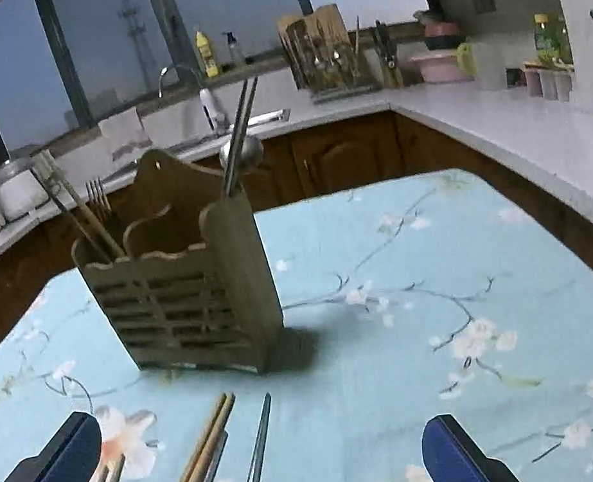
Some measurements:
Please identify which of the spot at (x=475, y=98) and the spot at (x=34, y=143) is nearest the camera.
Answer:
The spot at (x=475, y=98).
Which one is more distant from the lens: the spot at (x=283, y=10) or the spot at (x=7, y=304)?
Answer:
The spot at (x=283, y=10).
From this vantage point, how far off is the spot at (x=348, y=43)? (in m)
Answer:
1.48 m.
